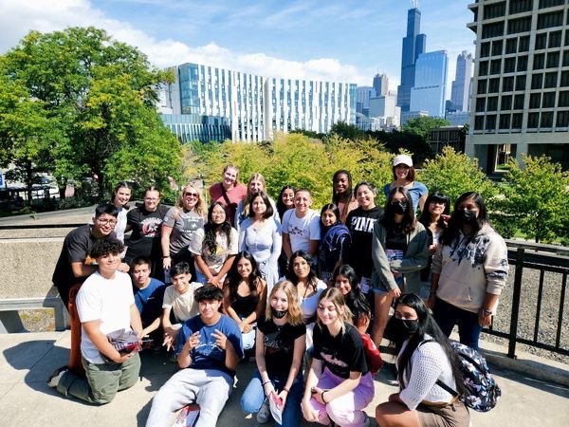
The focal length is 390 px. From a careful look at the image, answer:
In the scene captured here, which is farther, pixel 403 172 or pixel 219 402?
pixel 403 172

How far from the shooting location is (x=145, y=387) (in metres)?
3.88

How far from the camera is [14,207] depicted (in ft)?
90.3

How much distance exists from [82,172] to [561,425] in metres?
26.5

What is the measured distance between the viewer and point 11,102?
21.8 metres

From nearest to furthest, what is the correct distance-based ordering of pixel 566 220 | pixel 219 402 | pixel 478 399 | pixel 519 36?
pixel 478 399, pixel 219 402, pixel 566 220, pixel 519 36

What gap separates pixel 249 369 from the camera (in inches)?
163

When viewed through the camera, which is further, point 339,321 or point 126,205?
point 126,205

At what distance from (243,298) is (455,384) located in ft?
7.52

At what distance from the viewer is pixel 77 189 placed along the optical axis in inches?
1022

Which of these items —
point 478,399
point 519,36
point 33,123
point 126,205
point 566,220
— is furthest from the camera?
point 519,36

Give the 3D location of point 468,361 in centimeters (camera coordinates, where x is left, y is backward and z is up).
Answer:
(-139, -291, -111)

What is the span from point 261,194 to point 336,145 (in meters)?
31.1

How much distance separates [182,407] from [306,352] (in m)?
1.20

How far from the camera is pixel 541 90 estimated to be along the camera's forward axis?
55.7 metres

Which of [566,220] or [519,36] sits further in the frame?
[519,36]

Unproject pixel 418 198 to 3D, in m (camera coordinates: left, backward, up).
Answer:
(-1.63, -4.71, 0.18)

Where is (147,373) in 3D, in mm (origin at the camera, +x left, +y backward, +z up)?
(1458, -4121, -1700)

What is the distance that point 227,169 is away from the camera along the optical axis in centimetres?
549

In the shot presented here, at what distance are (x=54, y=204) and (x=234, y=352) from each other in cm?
2944

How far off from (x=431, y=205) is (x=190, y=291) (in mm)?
2727

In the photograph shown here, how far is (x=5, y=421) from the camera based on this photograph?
11.1ft

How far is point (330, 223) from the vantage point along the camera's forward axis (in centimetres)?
450
